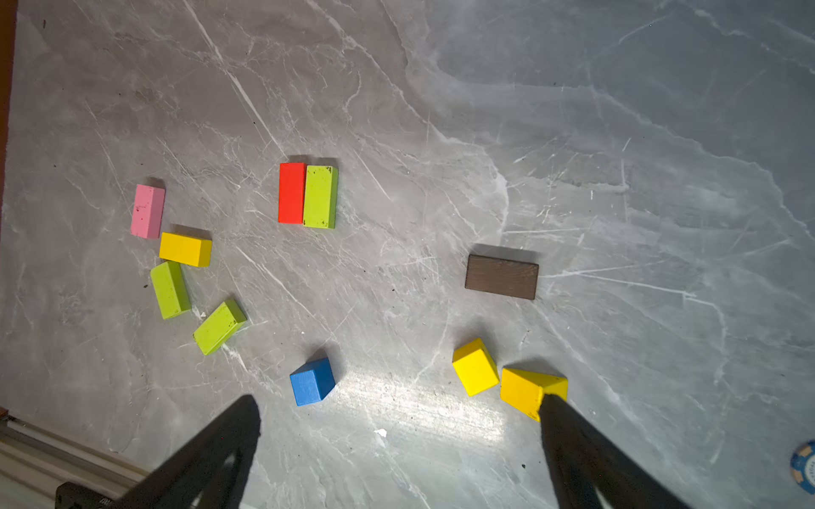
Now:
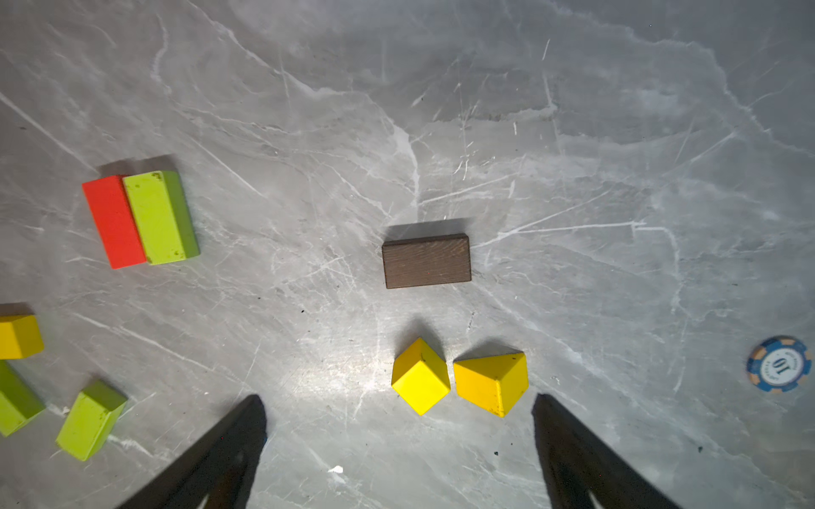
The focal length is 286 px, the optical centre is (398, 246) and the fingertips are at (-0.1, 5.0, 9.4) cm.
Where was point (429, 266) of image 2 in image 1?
[502, 279]
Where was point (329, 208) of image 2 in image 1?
[434, 219]
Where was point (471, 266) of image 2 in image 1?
[536, 289]
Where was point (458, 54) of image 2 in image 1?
[556, 134]
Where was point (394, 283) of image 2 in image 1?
[471, 285]
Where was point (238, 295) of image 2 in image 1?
[350, 264]
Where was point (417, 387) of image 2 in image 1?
[472, 370]
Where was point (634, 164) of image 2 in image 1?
[691, 244]
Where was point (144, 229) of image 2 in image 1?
[308, 201]
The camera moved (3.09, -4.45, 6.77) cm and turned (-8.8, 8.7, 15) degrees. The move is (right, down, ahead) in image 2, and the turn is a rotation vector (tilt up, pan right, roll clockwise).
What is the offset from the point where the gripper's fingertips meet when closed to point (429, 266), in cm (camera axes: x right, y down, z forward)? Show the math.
Match in image 1: (502, 279)
Lens distortion: small
Without the rotation = (502, 279) rotated by (8.8, -8.7, -15) degrees = (455, 214)
Disparity in y = 214 − 266 = -52 px
Pixels from centre = 214 − 246 = -32 px
Depth = (focal length × move down − pixels from centre × move ahead) / disparity = (286 × (-4.45) − (-32) × 6.77) / (-52) = (-1272.7 − (-216.64)) / (-52) = -1056.06 / (-52) = 20.3 cm
Right of the camera = (x − centre x) × depth / focal length = (429 − 398) × 20.3 / 286 = 2.2 cm
Down from the camera = (y − centre y) × depth / focal length = (266 − 246) × 20.3 / 286 = 1.4 cm
From the fingertips = (right, down, depth) − fingertips = (2.2, 1.4, 20.3) − (-0.1, 5.0, 9.4) = (2.3, -3.6, 10.9) cm
Between the fingers? no
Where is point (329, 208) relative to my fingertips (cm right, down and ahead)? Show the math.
Match in image 1: (434, 219)
Lens distortion: small
Without the rotation = (434, 219) rotated by (8.8, -8.7, -15) degrees = (377, 171)
Disparity in x = 377 − 329 = 48 px
Pixels from centre = 377 − 398 = -21 px
Depth = (focal length × move right − pixels from centre × move ahead) / disparity = (286 × 3.09 − (-21) × 6.77) / 48 = (883.74 − (-142.17)) / 48 = 1025.91 / 48 = 21.4 cm
Right of the camera ≈ -5.2 cm
Down from the camera ≈ -2.7 cm
From the fingertips = (right, down, depth) − fingertips = (-5.2, -2.7, 21.4) − (-0.1, 5.0, 9.4) = (-5.1, -7.7, 12.0) cm
Between the fingers? no
